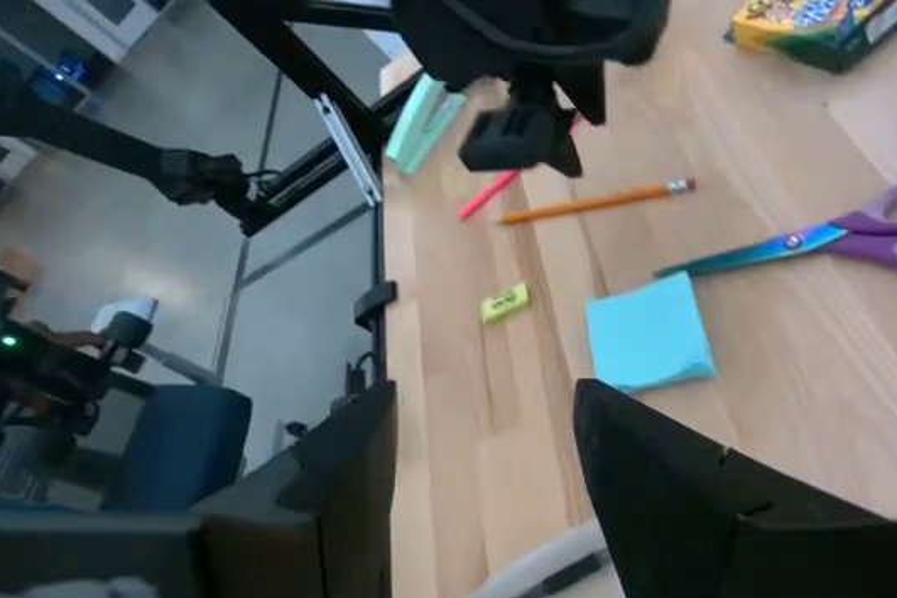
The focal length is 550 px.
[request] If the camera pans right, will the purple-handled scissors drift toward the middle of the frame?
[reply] Yes.
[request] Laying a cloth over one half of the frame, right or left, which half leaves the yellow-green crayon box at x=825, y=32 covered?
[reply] Right.
